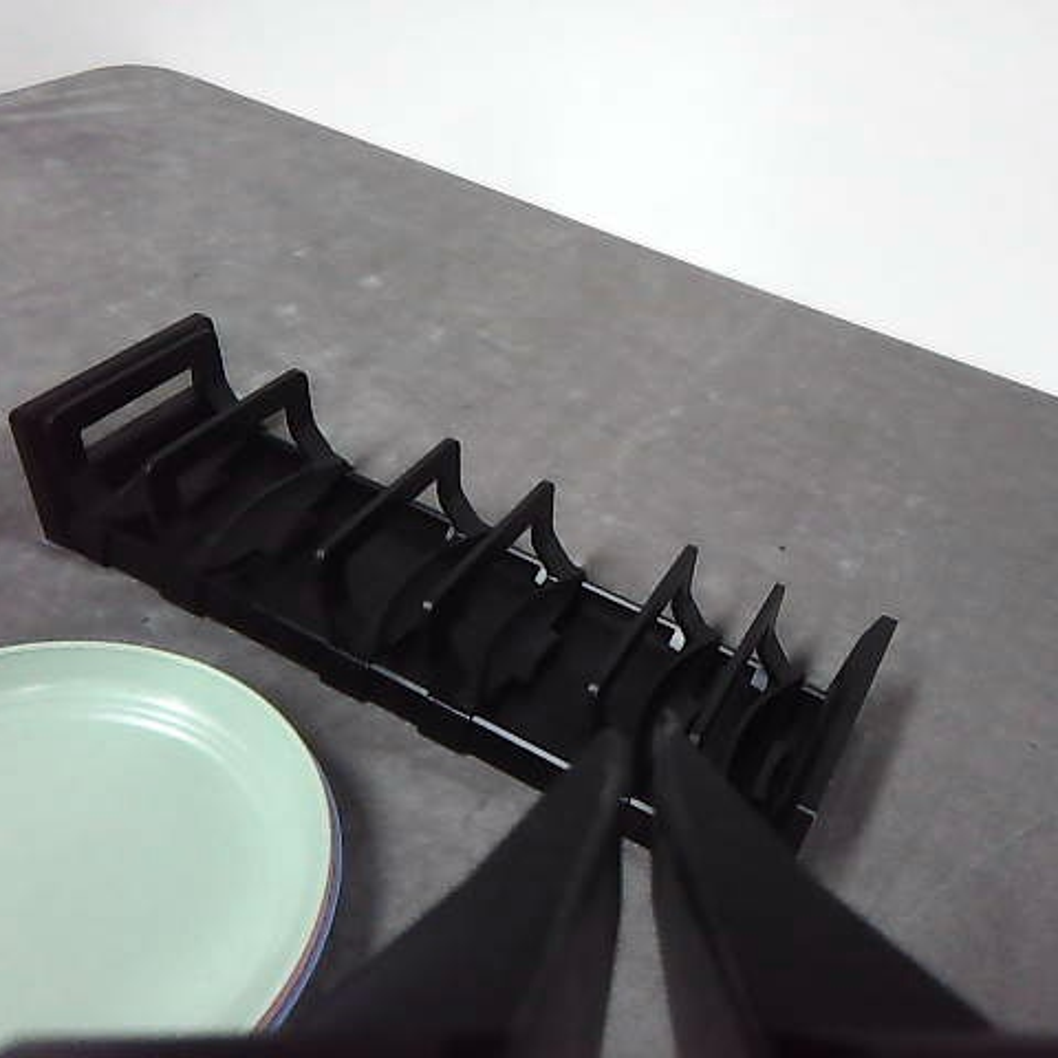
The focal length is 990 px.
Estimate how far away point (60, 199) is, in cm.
74.9
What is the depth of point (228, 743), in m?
0.419
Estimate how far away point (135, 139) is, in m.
0.841
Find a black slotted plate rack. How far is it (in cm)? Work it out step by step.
Location: (532, 649)
Opposite edges: (29, 401), (838, 757)
Apparent size = sqrt((838 - 29)^2 + (757 - 401)^2) = 884 px
Physical size: about 39.2 cm
Depth = focal length * physical size / apparent size = 990 * 39.2 / 884 = 43.9 cm
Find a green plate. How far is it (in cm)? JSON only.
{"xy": [128, 825], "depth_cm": 39.1}
